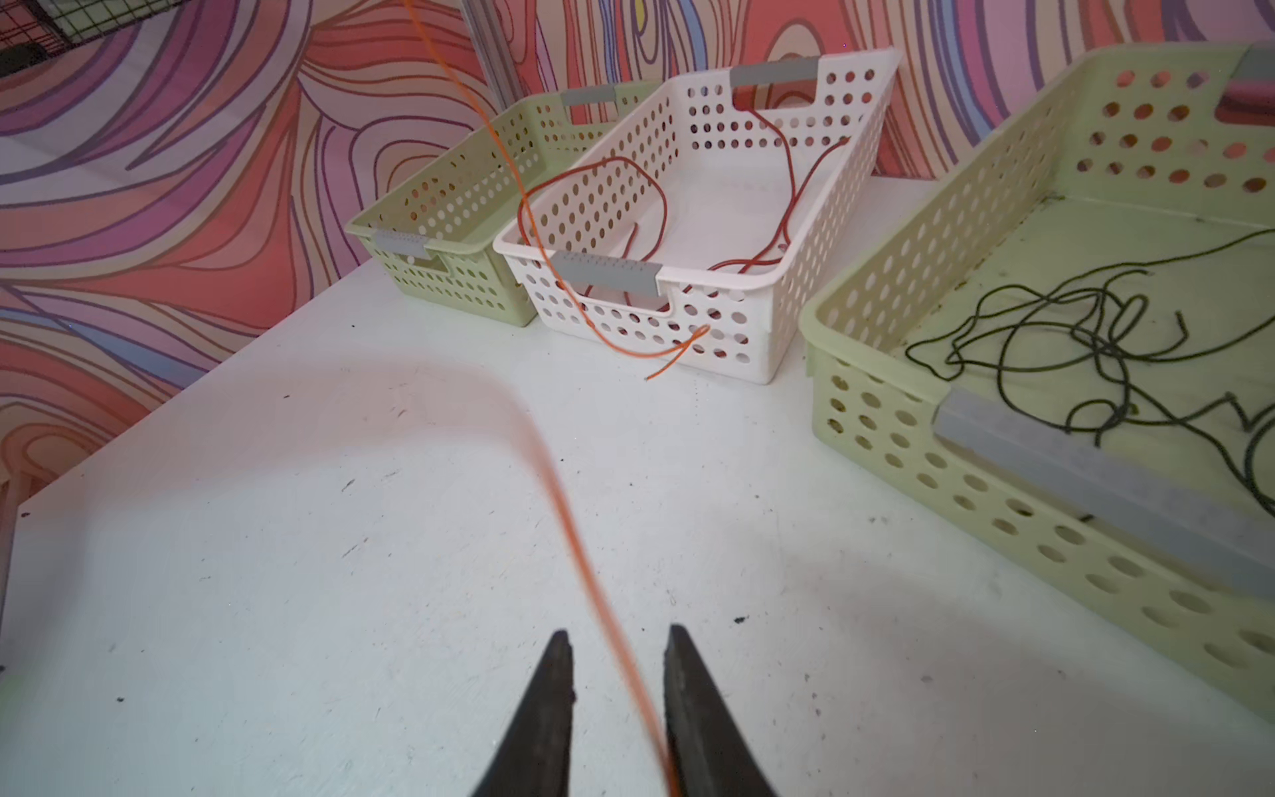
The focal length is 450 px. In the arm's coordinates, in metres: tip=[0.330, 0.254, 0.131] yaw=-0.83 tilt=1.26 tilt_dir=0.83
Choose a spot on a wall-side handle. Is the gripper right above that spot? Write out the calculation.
Wall-side handle: at (1086, 477)
Going straight down, the gripper lands at: (688, 753)
Error right in the picture ≈ 0.130 m
Error up in the picture ≈ 0.042 m
Picture right, in the arm's axes = (cos(yaw), sin(yaw)) = (cos(-0.83), sin(-0.83)) = (0.675, -0.738)
Picture up, in the arm's axes = (-sin(yaw), cos(yaw)) = (0.738, 0.675)
Move = error right × picture right + error up × picture up = 0.130 × (0.675, -0.738) + 0.042 × (0.738, 0.675) = (0.119, -0.068) m
New position = tip + move = (0.330, 0.254) + (0.119, -0.068) = (0.449, 0.186) m
Distance to move = √(0.119² + (-0.068)²) = 0.137 m
Lined up (within 0.02 m)? 0.137 ≥ 0.02, so no
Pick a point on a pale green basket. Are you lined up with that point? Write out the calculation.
Pale green basket: at (1113, 175)
Going straight down, the gripper lands at: (688, 753)
Error right in the picture ≈ 0.315 m
Error up in the picture ≈ 0.267 m
Picture right, in the arm's axes = (cos(yaw), sin(yaw)) = (cos(-0.83), sin(-0.83)) = (0.675, -0.738)
Picture up, in the arm's axes = (-sin(yaw), cos(yaw)) = (0.738, 0.675)
Move = error right × picture right + error up × picture up = 0.315 × (0.675, -0.738) + 0.267 × (0.738, 0.675) = (0.410, -0.052) m
New position = tip + move = (0.330, 0.254) + (0.410, -0.052) = (0.740, 0.202) m
Distance to move = √(0.410² + (-0.052)²) = 0.413 m
Lined up (within 0.02 m)? 0.413 ≥ 0.02, so no
